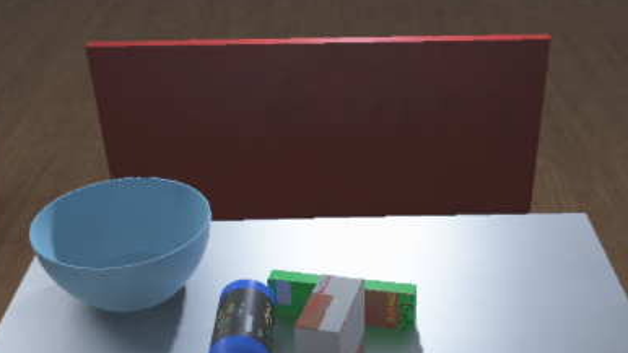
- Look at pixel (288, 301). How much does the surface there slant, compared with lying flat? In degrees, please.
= 90
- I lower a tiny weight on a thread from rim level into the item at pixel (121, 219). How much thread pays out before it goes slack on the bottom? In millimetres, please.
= 78
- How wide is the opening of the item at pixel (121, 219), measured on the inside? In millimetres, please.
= 181
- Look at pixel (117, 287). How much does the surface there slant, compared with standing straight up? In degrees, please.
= 16
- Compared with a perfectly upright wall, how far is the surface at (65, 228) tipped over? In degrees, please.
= 20
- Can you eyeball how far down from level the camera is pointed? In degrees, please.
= 28
